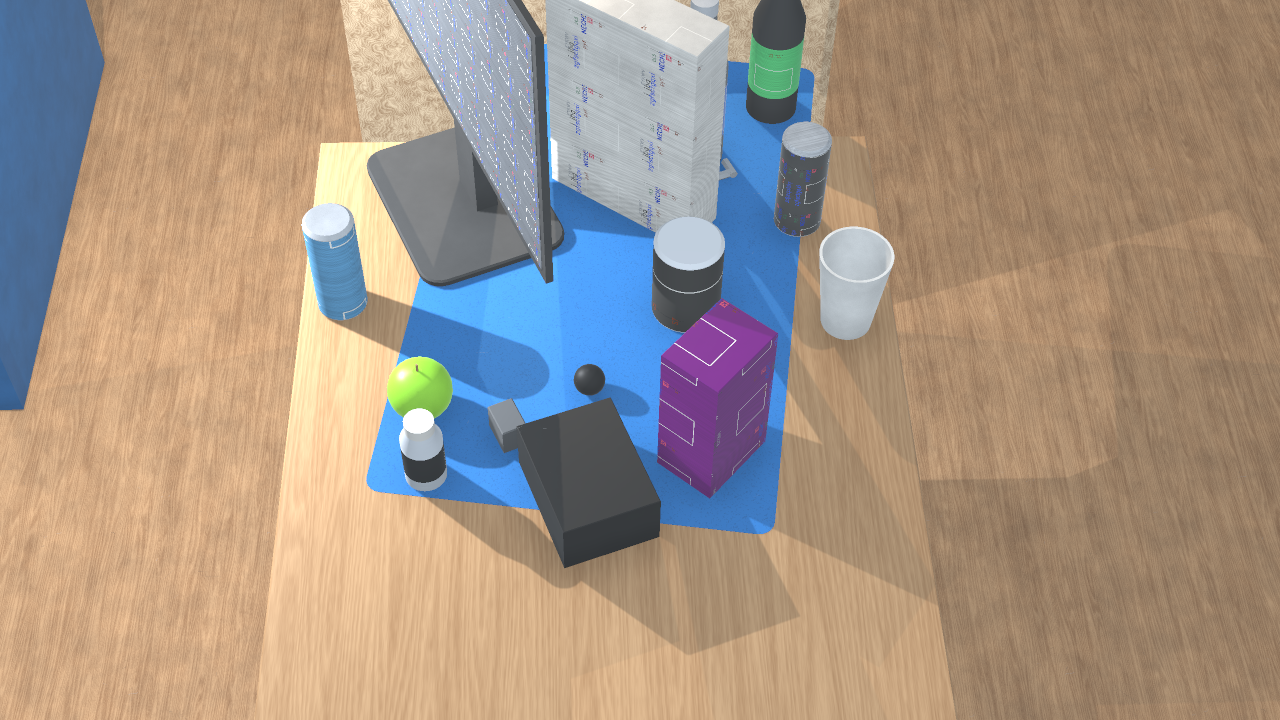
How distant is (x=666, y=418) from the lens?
5.502ft

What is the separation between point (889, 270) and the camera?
1.77 metres

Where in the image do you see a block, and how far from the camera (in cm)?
[505,423], 173.3 cm

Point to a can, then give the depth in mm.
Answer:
[802, 178], 1861 mm

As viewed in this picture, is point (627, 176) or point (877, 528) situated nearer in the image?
point (877, 528)

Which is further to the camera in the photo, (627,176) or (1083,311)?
(1083,311)

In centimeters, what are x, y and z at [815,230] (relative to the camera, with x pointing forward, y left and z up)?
(193.8, -19.6, 14.5)

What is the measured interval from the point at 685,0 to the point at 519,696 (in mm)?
1072

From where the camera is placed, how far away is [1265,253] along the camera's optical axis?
297.6 cm

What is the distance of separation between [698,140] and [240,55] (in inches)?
66.66

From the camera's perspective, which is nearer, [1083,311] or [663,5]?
[663,5]

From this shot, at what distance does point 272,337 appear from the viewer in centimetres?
283.3

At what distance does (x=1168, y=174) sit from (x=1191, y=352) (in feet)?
1.34

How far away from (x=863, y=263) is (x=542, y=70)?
0.49 meters

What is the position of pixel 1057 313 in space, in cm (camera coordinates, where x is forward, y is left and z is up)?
(288.7, -69.6, 7.8)

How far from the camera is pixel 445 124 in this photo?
8.068 feet

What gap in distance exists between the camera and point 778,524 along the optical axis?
170.4 cm

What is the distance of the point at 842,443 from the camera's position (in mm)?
1765

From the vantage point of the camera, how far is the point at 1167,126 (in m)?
3.17
